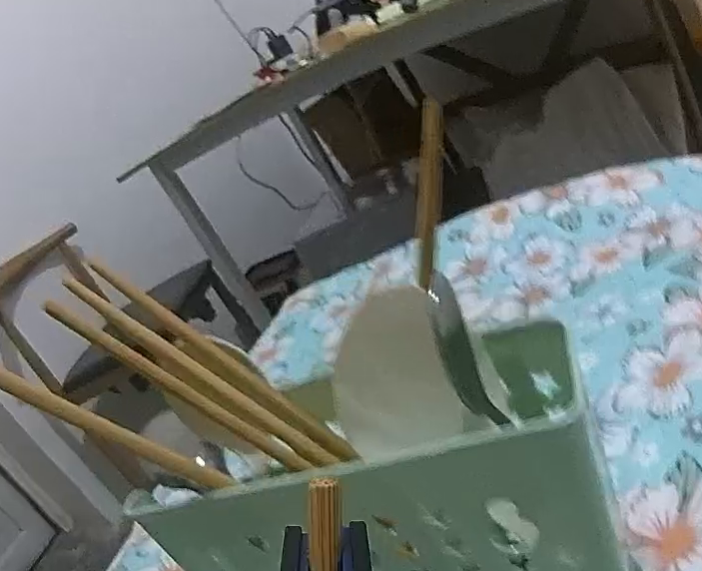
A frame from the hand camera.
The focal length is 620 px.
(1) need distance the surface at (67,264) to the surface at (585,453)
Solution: 163.8 centimetres
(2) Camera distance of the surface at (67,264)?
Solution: 156.4 centimetres
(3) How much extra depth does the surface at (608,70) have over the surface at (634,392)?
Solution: 95.3 centimetres
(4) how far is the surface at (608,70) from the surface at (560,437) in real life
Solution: 136.7 centimetres
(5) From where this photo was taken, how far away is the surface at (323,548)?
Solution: 10.3 centimetres
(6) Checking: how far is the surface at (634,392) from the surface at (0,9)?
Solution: 195.2 centimetres
